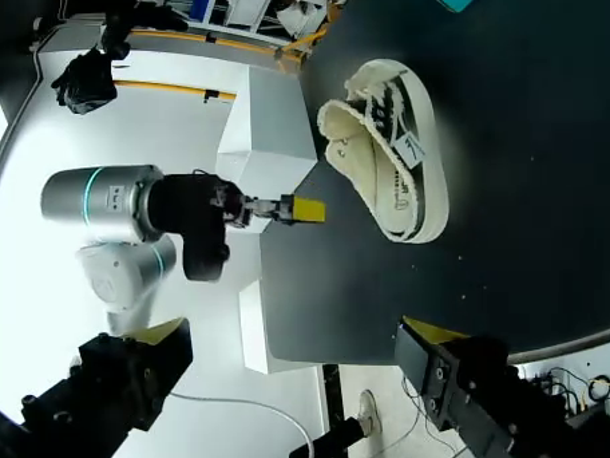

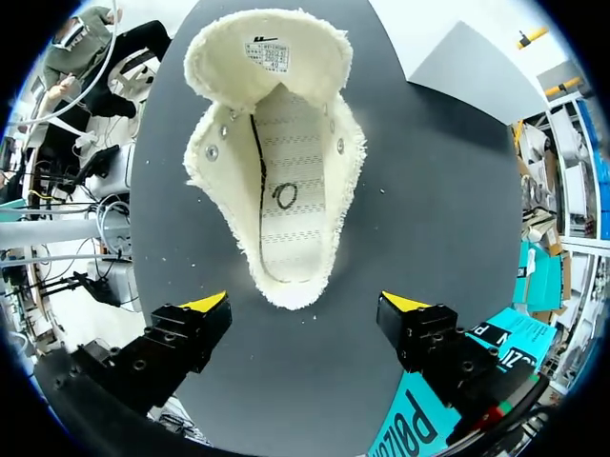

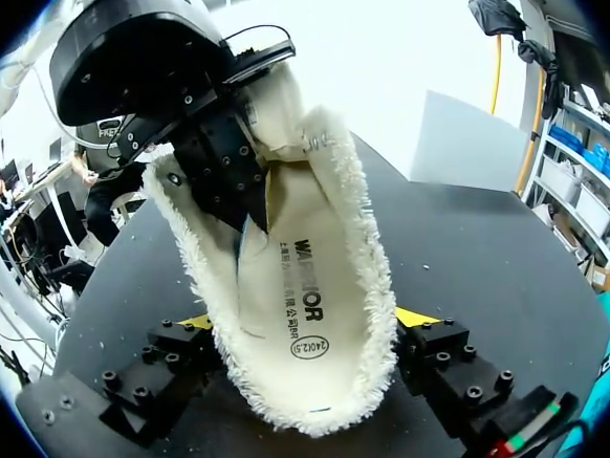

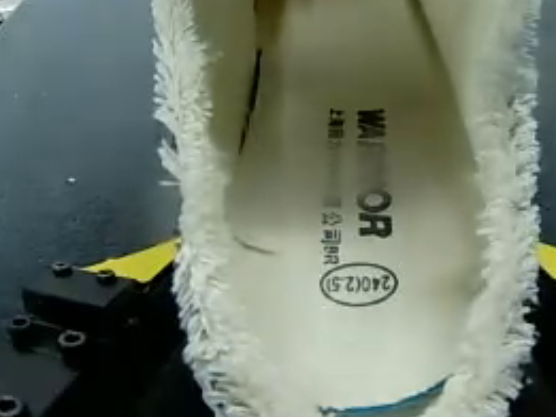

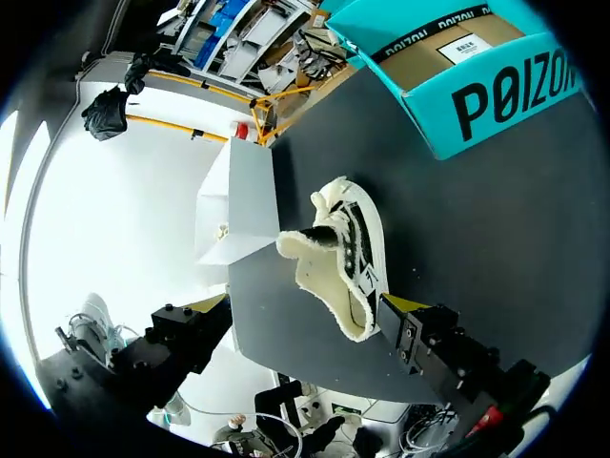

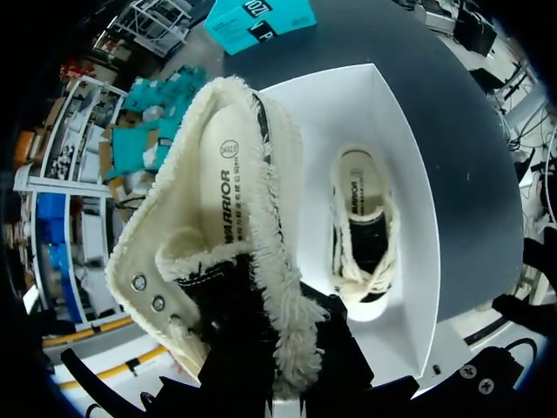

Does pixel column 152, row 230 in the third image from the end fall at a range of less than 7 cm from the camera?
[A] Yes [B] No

[B] No

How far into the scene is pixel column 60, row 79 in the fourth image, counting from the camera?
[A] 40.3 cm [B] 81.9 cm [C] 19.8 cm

[C] 19.8 cm

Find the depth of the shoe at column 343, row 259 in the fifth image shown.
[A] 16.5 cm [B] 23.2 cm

[B] 23.2 cm

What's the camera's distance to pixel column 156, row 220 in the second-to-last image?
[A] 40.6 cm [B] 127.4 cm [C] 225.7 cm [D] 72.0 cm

[B] 127.4 cm

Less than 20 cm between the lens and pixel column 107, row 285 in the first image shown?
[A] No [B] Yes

[A] No

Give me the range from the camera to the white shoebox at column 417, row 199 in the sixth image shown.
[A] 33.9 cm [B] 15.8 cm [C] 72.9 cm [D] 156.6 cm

[B] 15.8 cm

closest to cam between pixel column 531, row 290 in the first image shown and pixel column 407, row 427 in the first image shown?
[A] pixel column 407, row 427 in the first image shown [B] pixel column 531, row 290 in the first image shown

[B] pixel column 531, row 290 in the first image shown

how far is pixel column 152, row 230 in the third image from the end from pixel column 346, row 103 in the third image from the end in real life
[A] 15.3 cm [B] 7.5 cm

[B] 7.5 cm

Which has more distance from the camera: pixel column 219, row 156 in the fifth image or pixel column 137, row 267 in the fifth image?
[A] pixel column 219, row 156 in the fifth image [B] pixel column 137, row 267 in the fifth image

[B] pixel column 137, row 267 in the fifth image

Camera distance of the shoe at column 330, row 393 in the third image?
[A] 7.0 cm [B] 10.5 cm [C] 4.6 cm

[A] 7.0 cm

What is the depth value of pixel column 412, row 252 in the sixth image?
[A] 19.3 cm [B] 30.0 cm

[A] 19.3 cm

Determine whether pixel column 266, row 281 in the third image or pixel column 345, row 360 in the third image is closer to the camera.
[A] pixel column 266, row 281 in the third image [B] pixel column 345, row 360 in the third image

[B] pixel column 345, row 360 in the third image

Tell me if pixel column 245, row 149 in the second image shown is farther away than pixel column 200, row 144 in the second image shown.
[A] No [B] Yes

[B] Yes

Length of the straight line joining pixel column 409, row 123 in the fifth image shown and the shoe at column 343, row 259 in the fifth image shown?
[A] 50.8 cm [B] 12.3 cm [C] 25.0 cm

[C] 25.0 cm

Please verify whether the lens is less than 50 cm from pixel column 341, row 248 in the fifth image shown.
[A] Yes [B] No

[A] Yes

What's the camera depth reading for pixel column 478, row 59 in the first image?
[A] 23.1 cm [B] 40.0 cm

[A] 23.1 cm

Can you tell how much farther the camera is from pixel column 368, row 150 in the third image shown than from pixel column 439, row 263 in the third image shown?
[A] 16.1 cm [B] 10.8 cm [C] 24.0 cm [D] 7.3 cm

[C] 24.0 cm

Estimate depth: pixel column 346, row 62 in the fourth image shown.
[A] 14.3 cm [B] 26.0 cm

[A] 14.3 cm

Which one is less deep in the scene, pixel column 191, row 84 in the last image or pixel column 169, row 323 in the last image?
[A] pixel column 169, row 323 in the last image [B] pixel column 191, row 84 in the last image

[A] pixel column 169, row 323 in the last image

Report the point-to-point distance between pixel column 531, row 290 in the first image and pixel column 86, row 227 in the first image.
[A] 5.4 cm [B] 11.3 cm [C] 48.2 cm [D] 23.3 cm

[C] 48.2 cm

